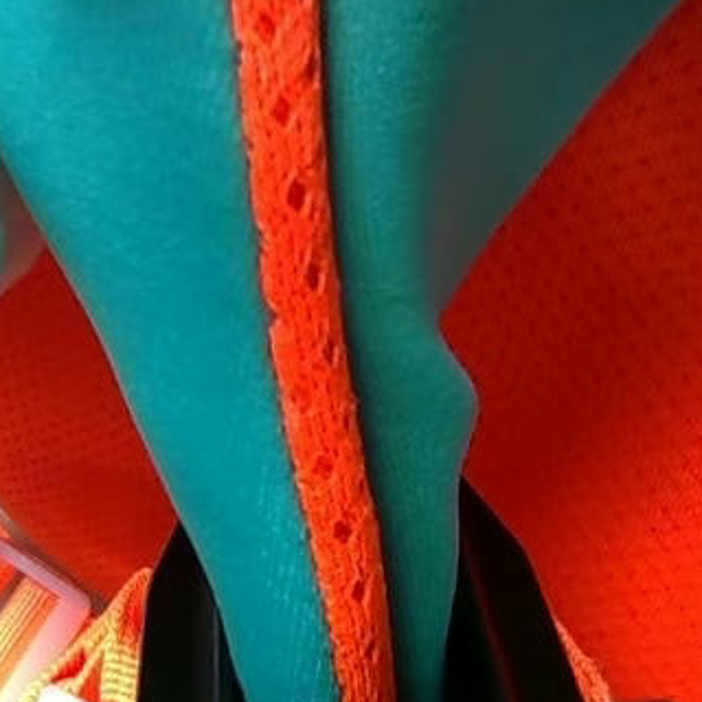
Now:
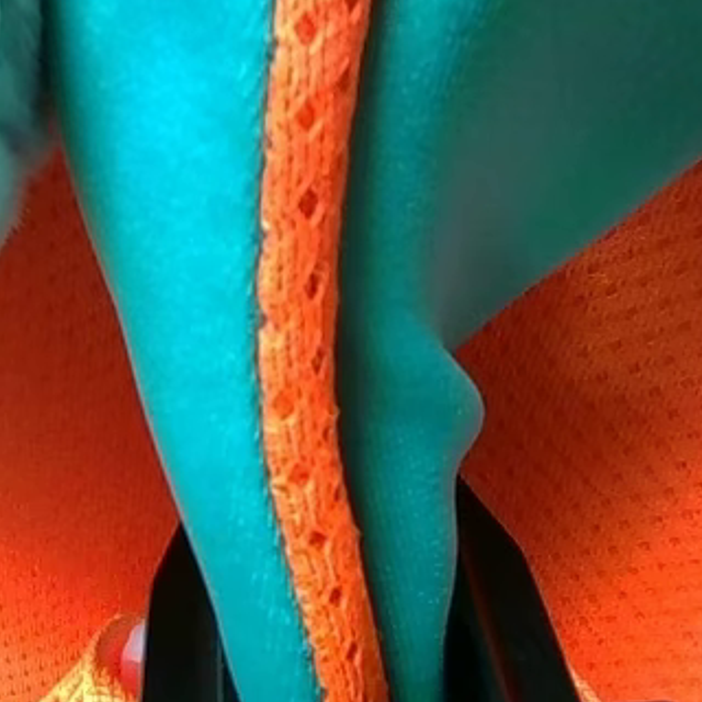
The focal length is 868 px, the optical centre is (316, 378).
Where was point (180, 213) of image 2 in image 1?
moved
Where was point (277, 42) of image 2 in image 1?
moved
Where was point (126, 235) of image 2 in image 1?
moved
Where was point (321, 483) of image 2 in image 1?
moved
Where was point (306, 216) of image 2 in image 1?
moved
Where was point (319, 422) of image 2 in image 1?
moved
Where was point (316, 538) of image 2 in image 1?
moved
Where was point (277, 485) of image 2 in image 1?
moved
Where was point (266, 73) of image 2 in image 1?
moved
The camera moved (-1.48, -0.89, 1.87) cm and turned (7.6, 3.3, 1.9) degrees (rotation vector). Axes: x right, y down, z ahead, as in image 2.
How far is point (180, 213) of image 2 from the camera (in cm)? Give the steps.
Match in image 1: it moved, so can't triangulate
Depth ≈ 6.5 cm
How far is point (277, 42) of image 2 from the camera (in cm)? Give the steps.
Match in image 1: it moved, so can't triangulate
Depth ≈ 5.8 cm
